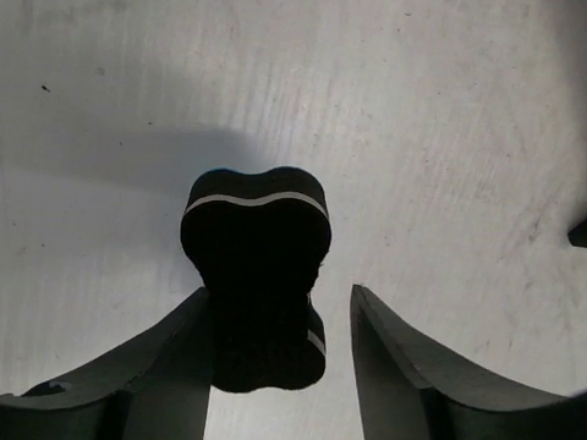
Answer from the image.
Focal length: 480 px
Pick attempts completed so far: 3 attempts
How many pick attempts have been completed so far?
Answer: 3 attempts
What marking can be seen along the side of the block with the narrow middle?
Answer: A thin, pale stripe runs along its side.
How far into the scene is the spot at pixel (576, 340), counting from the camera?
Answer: 0.269m.
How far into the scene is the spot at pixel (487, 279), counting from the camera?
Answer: 0.230m.
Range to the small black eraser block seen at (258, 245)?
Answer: 0.128m.
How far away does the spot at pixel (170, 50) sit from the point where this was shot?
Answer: 0.150m.
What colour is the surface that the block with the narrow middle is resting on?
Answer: The surface is a pale greyish white.
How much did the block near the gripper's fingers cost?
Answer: Can't tell from the photo.
